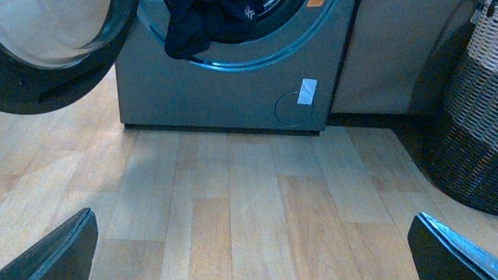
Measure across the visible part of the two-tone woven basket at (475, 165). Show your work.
Physical span: about 43.3 cm
Opposite edges: (475, 28), (475, 208)
Span in the image = 208 - 28 = 180 px
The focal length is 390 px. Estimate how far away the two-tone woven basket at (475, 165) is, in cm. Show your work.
Depth = focal length * physical span / span in the image = 390 * 43.3 / 180 = 93.8 cm
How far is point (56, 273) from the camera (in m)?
0.080
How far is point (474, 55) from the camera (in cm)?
88.5
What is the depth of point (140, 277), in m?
0.746
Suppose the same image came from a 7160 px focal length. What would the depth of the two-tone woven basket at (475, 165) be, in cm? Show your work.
Depth = focal length * physical span / span in the image = 7160 * 43.3 / 180 = 1722.4 cm
